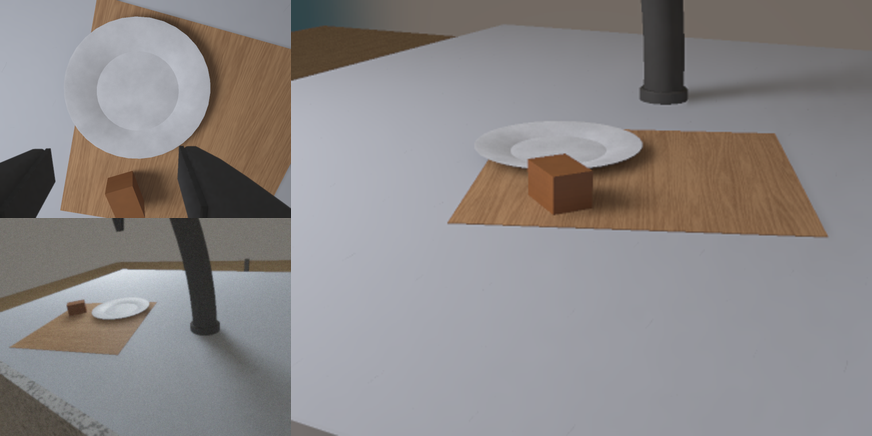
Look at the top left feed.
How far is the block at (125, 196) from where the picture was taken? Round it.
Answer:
42 centimeters.
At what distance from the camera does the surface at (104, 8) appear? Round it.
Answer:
36 centimeters.
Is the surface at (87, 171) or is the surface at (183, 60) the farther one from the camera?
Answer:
The surface at (87, 171).
